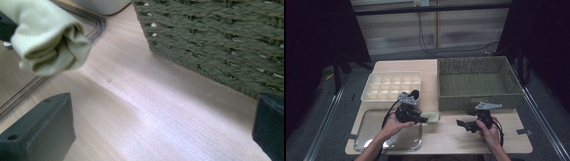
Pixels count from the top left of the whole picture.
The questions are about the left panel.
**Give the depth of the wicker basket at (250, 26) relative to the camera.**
Depth: 4.5 inches.

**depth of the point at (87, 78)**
Approximately 9.0 inches.

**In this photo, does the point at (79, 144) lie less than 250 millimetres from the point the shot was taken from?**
yes

